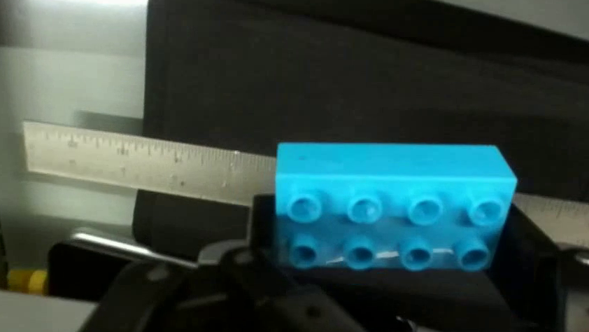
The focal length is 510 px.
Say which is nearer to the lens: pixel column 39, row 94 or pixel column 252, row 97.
Pixel column 252, row 97 is closest.
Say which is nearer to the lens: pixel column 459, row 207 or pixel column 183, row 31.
Pixel column 459, row 207 is closest.
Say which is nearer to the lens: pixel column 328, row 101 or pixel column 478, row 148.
Pixel column 478, row 148 is closest.
